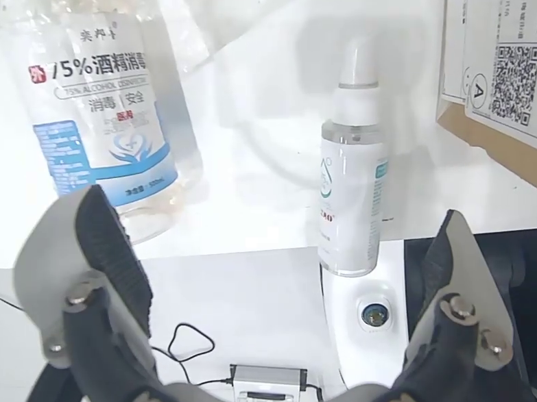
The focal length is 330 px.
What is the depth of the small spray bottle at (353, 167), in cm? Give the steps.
Physical size ≈ 13.7 cm
Opposite edges: (350, 276), (357, 39)
Size in the image = √((357 − 350)² + (276 − 39)²) = 237 px
Depth = focal length × physical size ÷ size in the image = 330 × 13.7 ÷ 237 = 19.1 cm
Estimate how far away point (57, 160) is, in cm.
15.9
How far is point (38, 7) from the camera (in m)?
0.133
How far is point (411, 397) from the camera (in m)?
0.062
